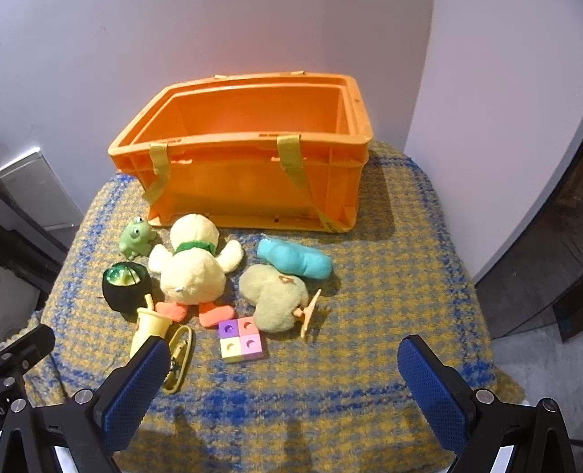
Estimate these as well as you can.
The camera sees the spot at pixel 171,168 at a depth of 277mm.
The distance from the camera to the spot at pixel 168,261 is 279mm.
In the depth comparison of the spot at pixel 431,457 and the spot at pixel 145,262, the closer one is the spot at pixel 431,457.
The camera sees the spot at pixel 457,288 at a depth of 290mm.
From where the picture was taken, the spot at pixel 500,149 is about 252mm away.
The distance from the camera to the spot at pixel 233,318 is 270mm.
